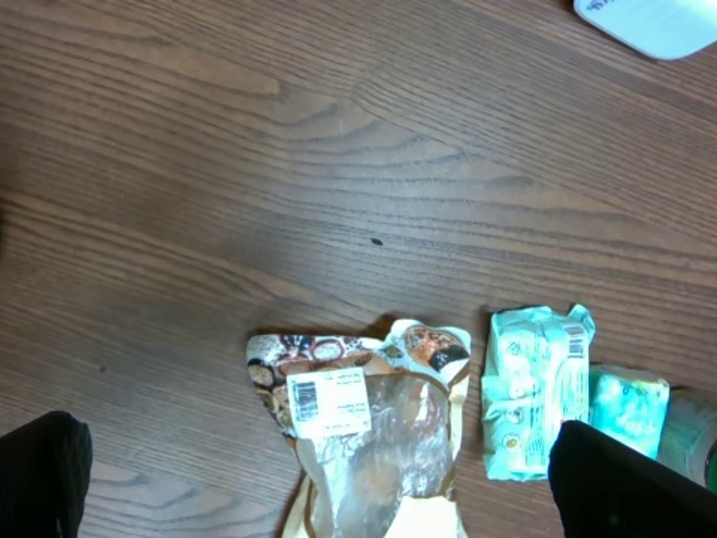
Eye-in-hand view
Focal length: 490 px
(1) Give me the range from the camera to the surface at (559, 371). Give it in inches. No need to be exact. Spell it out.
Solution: Fourteen inches
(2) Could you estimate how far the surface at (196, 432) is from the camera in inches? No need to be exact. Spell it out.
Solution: Thirteen inches
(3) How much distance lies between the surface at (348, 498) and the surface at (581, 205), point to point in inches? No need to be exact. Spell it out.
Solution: Ten inches
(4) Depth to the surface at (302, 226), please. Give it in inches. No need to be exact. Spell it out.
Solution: Thirteen inches
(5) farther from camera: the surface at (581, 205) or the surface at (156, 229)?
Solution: The surface at (581, 205)
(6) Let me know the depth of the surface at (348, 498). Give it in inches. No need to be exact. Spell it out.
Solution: Twelve inches
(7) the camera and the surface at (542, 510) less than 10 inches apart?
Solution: No
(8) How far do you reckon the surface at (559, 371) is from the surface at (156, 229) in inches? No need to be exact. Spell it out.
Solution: Eleven inches
